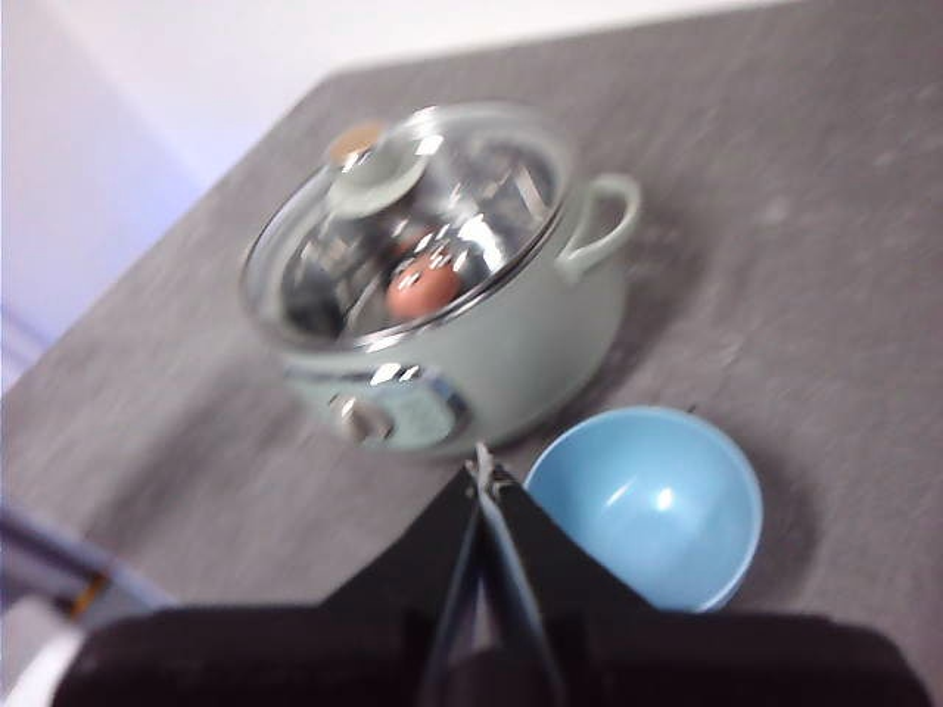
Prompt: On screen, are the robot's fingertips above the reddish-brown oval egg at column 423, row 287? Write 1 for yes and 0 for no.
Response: 0.

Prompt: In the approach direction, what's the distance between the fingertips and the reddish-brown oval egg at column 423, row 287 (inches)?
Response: The reddish-brown oval egg at column 423, row 287 is 13.3in ahead.

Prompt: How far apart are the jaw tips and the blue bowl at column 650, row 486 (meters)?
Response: 0.270m.

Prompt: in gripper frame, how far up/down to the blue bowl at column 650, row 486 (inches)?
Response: It's 5.4in down in the gripper's frame.

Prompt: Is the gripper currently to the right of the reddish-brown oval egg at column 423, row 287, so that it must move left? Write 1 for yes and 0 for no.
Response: 1

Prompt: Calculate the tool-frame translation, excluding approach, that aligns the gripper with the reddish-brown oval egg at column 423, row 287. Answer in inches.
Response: You'd move 1.6in to the left and 2.2in down.

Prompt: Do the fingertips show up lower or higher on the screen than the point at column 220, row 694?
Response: In the picture, the fingertips appear higher than the point at column 220, row 694.

